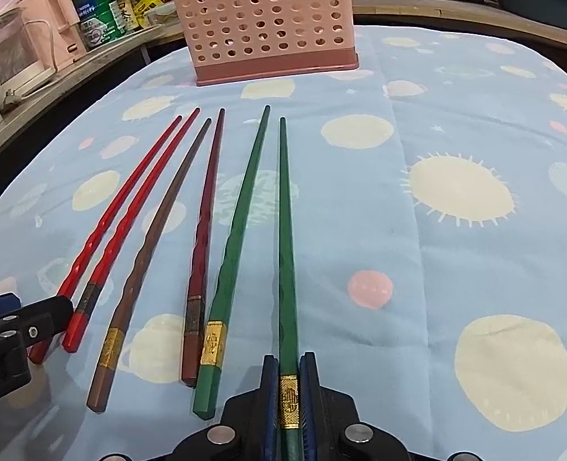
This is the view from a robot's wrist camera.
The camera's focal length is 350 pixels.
Operator: Depth order question: does the spot at (407, 151) come after the spot at (79, 278) going away from the camera?
Robot: Yes.
Operator: Depth order question: does the spot at (340, 65) come after the spot at (320, 126) going away from the camera?
Robot: Yes.
Operator: Depth order question: does the spot at (70, 30) come after the spot at (490, 145) going away from the camera?
Robot: Yes.
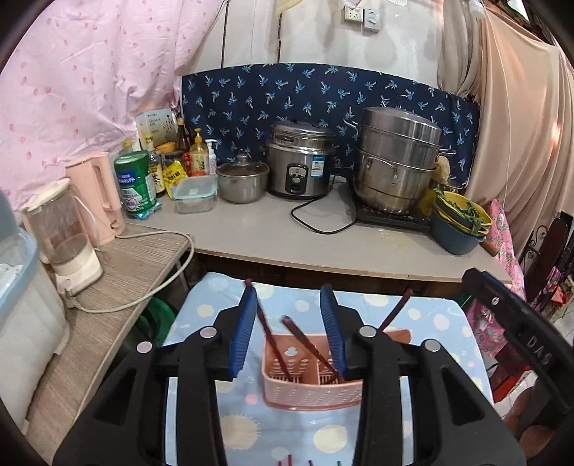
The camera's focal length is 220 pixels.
Operator: Depth order question: does the spot at (172, 303) come after the spot at (245, 390) going away from the camera?
Robot: Yes.
Operator: Depth order question: does the spot at (159, 229) come after the spot at (450, 124) going away from the camera?
Robot: No.
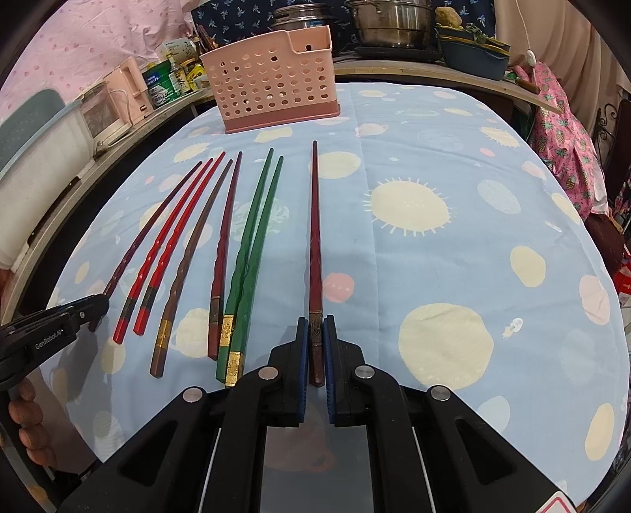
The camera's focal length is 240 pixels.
Operator: Depth order question: does the spot at (359, 247) come after the spot at (410, 341) going away from the camera?
Robot: Yes.
Operator: Depth order question: does the spot at (399, 336) come after the spot at (497, 189) going away from the camera?
Robot: No.
